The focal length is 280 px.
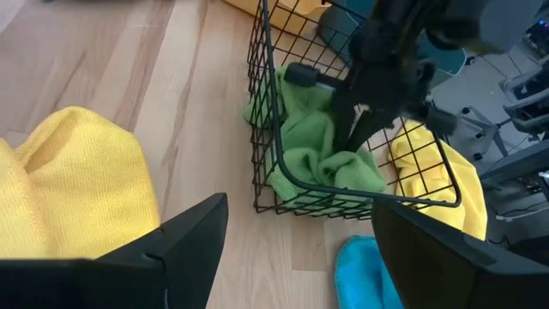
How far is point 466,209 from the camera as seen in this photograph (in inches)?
17.69

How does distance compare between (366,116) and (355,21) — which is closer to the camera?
(366,116)

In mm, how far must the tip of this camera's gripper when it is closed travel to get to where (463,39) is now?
179

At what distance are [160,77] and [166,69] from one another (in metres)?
0.017

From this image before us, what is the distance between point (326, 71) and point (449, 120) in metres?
0.249

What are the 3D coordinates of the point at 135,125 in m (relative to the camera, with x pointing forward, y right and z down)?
(0.293, -0.149, -0.032)

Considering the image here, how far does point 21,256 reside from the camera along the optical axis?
174 millimetres

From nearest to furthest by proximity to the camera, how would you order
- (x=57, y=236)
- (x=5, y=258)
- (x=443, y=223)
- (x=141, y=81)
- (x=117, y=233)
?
(x=443, y=223) < (x=5, y=258) < (x=57, y=236) < (x=117, y=233) < (x=141, y=81)

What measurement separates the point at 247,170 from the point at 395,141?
28.4 centimetres

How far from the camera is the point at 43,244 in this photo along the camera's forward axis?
7.16 inches

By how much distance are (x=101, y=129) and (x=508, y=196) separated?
9.825 ft

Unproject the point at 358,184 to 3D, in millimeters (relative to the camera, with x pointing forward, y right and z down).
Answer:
(275, 81, 29)

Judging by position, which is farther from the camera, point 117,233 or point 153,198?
point 153,198

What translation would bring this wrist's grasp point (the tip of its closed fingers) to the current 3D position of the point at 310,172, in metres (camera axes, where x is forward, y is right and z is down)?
(0.199, 0.028, 0.000)

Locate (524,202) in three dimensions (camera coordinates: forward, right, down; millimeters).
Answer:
(2378, 2144, 408)

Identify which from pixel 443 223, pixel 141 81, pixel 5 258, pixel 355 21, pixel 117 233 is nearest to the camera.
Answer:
pixel 443 223

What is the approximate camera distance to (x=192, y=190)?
0.289 m

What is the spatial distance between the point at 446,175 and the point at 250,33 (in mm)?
380

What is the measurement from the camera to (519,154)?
2.132 meters

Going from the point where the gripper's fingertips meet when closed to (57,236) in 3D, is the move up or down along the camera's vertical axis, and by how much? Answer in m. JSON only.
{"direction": "down", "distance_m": 0.038}

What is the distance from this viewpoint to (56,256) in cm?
18.7

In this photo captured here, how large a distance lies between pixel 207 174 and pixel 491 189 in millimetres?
2725

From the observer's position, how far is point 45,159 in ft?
0.704

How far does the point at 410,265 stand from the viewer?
3.20 inches

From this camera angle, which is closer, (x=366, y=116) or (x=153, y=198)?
(x=153, y=198)

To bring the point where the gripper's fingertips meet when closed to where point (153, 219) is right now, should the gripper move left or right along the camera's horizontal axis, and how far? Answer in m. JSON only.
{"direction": "left", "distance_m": 0.117}

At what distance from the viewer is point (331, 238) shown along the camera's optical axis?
340 mm
